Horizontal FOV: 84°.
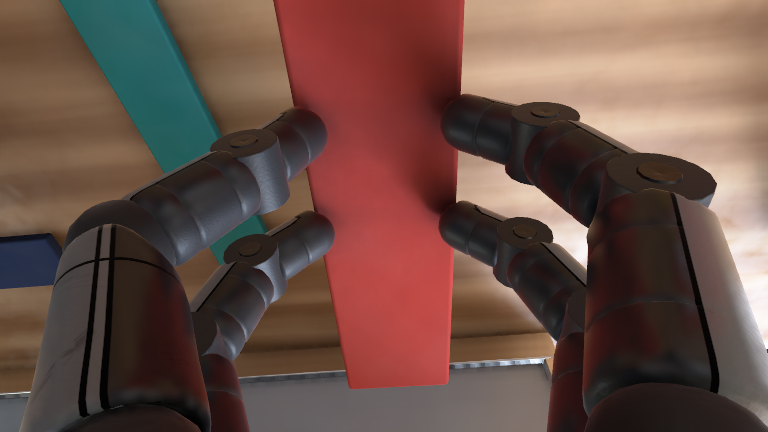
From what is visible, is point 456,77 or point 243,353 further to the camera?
point 243,353

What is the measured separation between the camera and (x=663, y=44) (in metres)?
0.268

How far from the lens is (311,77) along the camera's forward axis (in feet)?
0.395

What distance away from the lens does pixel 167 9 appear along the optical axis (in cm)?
25.3

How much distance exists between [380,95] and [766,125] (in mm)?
326

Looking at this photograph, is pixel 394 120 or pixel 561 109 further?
pixel 394 120

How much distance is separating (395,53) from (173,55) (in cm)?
20.1

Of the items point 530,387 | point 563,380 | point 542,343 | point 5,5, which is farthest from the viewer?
point 542,343

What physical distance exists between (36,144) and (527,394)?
0.440 m

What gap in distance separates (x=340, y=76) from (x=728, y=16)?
0.275 meters

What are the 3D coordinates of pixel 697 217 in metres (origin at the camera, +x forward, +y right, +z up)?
(0.066, 0.049, 0.000)

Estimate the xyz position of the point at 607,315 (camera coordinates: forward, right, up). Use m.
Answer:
(0.056, 0.029, -0.013)

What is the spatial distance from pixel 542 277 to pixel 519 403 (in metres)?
0.314

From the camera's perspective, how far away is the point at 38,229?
34.6cm

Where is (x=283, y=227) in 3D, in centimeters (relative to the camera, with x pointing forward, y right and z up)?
(13.6, -3.2, -0.4)

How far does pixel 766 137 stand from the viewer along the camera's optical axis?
30.6cm

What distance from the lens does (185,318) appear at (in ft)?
0.211

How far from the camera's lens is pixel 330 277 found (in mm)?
166

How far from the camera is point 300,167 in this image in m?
0.112

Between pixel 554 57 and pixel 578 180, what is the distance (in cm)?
22.0

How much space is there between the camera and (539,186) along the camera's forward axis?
0.325 ft

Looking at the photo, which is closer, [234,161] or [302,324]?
[234,161]

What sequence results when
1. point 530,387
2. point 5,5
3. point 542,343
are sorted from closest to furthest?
point 5,5, point 530,387, point 542,343
